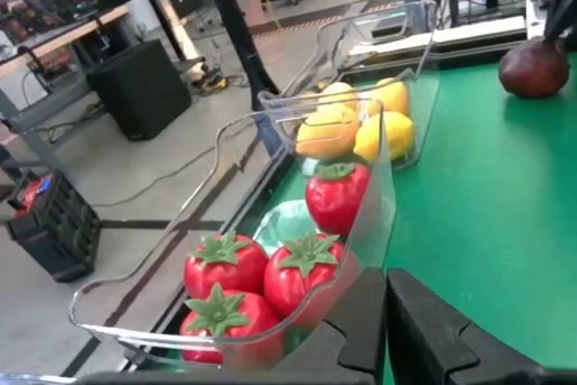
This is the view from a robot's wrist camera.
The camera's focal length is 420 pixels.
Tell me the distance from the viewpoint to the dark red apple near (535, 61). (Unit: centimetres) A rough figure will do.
approx. 47 cm

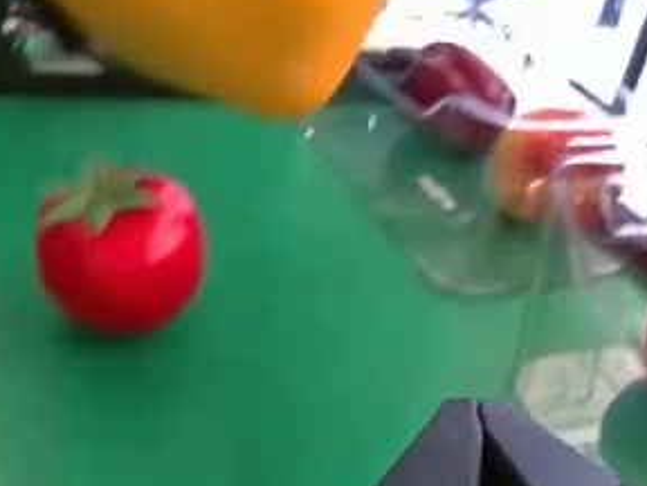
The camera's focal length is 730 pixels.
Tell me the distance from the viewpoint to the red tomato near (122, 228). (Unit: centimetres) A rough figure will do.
approx. 28 cm

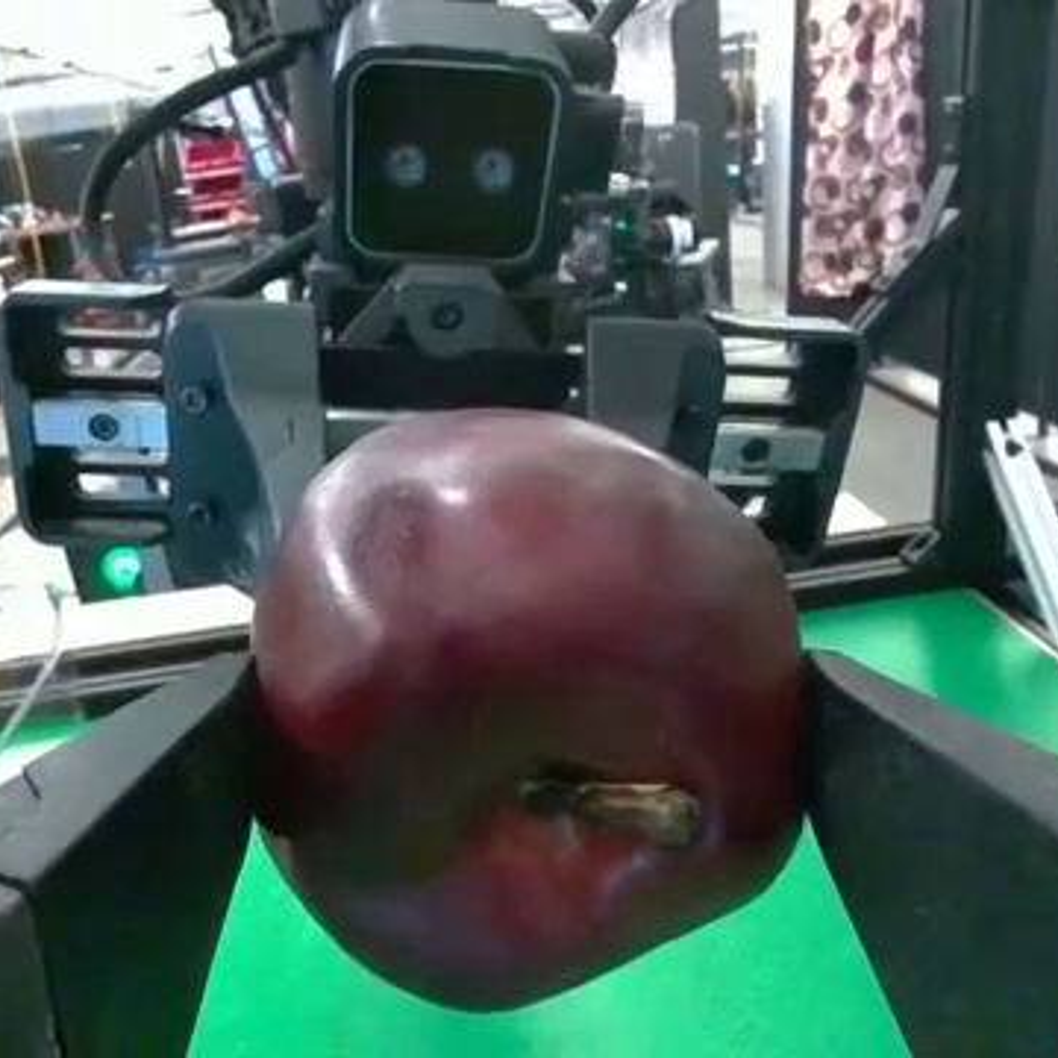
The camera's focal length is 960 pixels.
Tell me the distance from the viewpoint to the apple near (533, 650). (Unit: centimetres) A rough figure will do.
approx. 8 cm

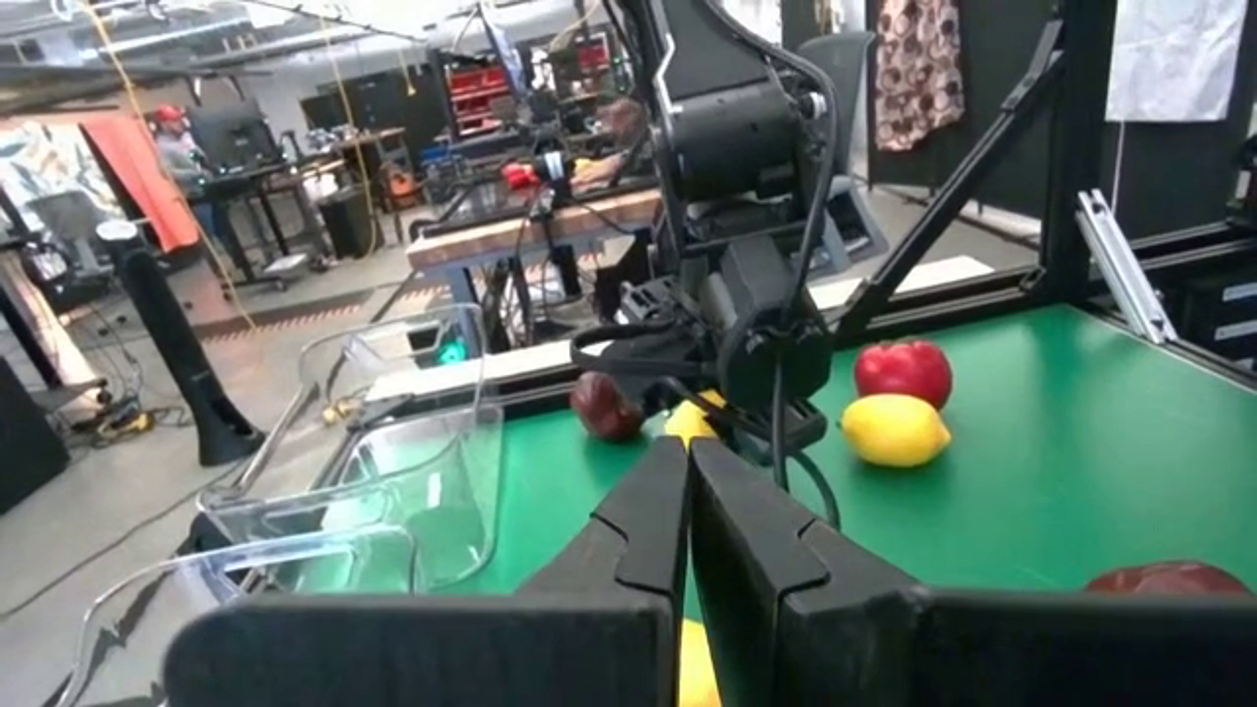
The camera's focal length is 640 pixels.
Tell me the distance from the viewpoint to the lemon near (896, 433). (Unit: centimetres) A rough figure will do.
approx. 43 cm

